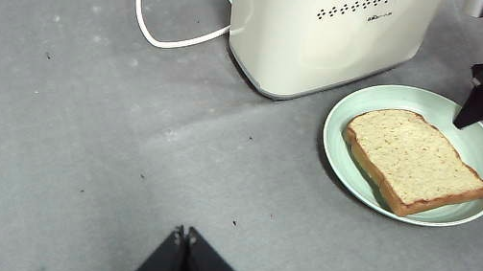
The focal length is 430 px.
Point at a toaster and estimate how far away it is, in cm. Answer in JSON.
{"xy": [341, 10], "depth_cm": 46.2}
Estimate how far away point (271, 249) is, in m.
0.47
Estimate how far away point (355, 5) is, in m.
0.46
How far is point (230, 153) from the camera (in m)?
0.54
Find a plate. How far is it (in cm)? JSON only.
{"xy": [341, 120], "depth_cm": 54.3}
